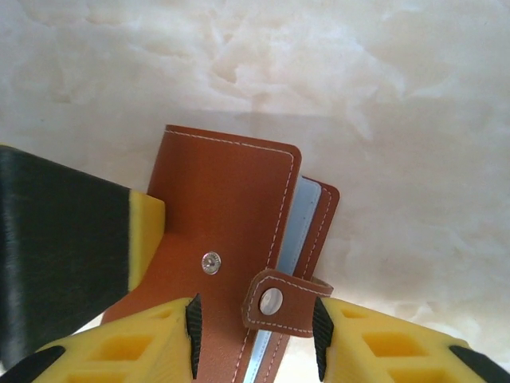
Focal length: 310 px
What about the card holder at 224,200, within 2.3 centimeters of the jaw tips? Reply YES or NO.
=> NO
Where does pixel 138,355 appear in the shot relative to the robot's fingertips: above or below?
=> below
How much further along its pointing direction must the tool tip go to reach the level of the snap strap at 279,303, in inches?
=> 0.8
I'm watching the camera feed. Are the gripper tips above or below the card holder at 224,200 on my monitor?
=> below
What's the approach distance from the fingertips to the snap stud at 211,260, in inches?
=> 1.3
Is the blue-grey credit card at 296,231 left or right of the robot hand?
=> right
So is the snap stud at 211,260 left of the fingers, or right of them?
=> left
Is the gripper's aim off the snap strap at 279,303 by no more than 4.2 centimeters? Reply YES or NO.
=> YES
